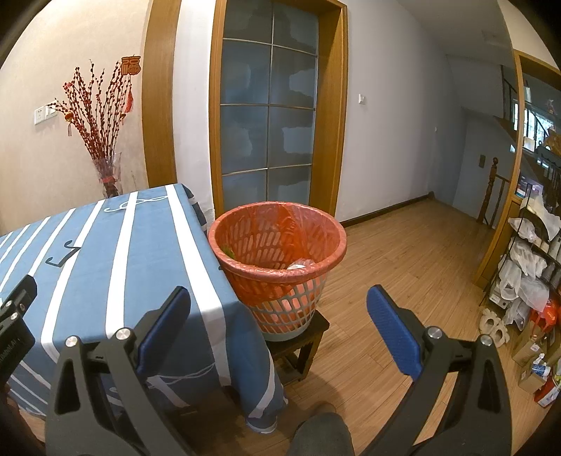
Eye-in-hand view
the spot at (226, 350) distance to camera (cm) = 27.9
the spot at (347, 340) camera distance (cm) = 95.1
farther item, the spot at (364, 328) vs the spot at (127, 249) = spot at (364, 328)
closest to lens, the spot at (112, 248) or the spot at (298, 394) = spot at (112, 248)
the spot at (298, 394) to the spot at (226, 350) straight line (cm) = 68.2
viewer distance to the spot at (255, 285) (cm) = 34.2
